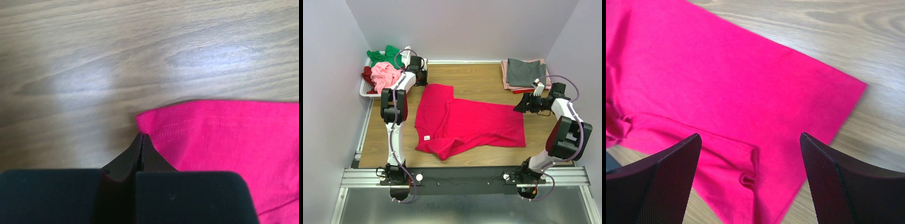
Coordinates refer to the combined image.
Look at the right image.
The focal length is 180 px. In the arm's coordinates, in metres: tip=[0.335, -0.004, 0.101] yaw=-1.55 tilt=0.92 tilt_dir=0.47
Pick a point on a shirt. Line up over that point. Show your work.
Shirt: pixel (723, 70)
Where the gripper would land: (786, 124)
Gap right in the image ~ -0.096 m
Gap up in the image ~ 0.072 m
Image right, in the arm's axes = (cos(yaw), sin(yaw)) = (cos(-1.55), sin(-1.55)) = (0.021, -1.000)
Image up, in the arm's axes = (-sin(yaw), cos(yaw)) = (1.000, 0.021)
Move = gap right * image right + gap up * image up = -0.096 * (0.021, -1.000) + 0.072 * (1.000, 0.021) = (0.070, 0.098) m
Target = tip + move = (0.335, -0.004) + (0.070, 0.098) = (0.405, 0.094) m
Distance to move = sqrt(0.070**2 + 0.098**2) = 0.120 m
Already lined up (within 0.02 m)? 0.120 >= 0.02, so no
